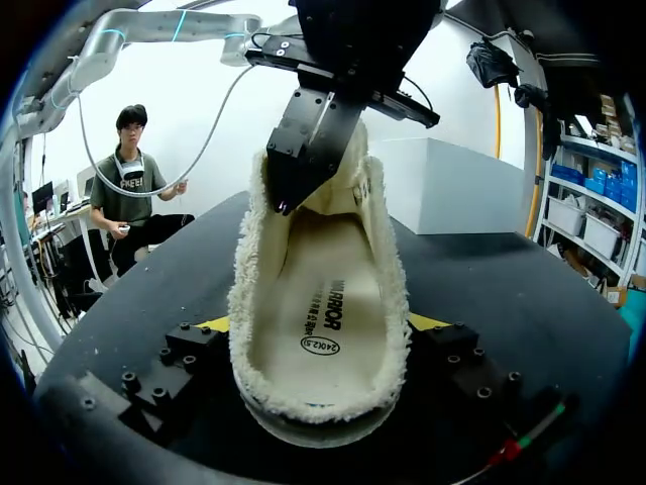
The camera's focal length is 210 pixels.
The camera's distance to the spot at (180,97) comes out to 1.128 m.
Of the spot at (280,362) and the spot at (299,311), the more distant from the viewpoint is the spot at (299,311).
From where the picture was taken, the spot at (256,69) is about 1.138 m away.
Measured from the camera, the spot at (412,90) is 1.160 m away.
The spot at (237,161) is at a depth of 1.412 m.
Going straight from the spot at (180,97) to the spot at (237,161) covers 0.826 m.
